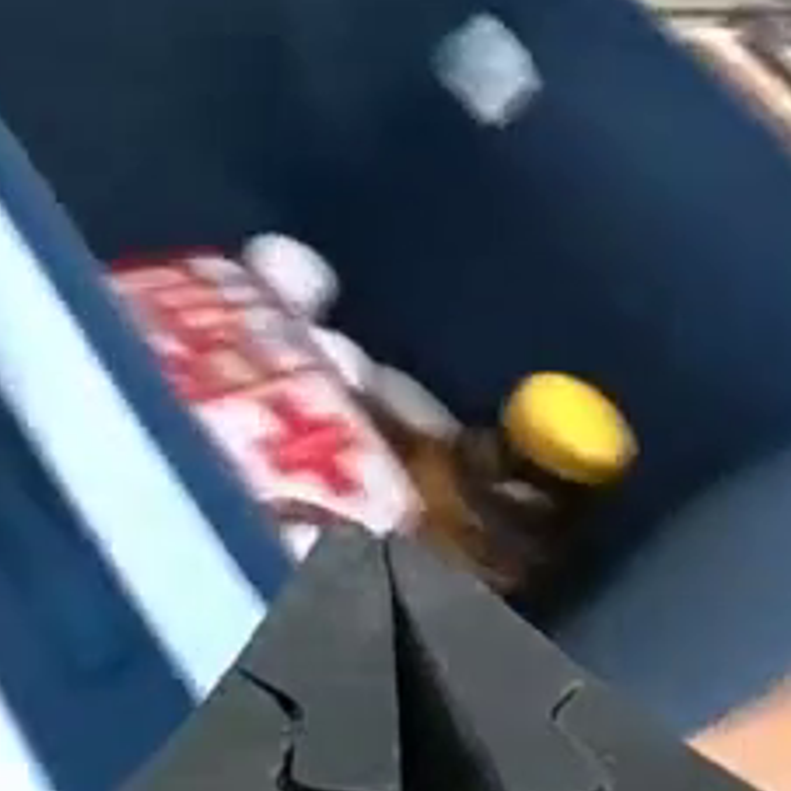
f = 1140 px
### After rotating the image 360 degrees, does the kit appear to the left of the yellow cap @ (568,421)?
yes

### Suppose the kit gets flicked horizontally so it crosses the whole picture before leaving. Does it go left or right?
right

